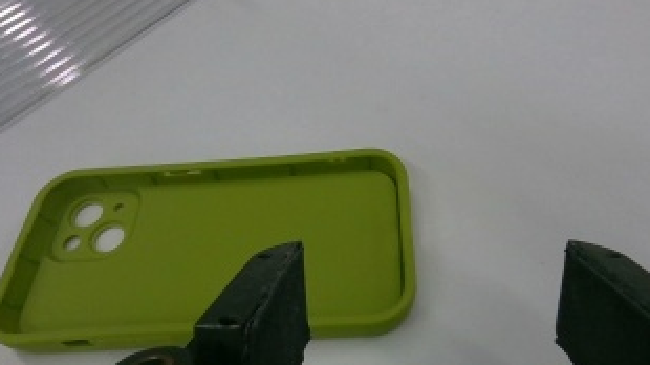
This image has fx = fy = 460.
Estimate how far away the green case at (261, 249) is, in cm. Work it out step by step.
Real span ~ 15.6 cm
Edge pixels: (7, 266), (411, 239)
Span in the image = sqrt((411 - 7)**2 + (266 - 239)**2) = 405 px
Distance from the camera = focal length * real span / span in the image = 460 * 15.6 / 405 = 17.7 cm
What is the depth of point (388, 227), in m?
0.18
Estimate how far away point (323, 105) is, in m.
0.22
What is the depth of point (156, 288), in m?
0.17
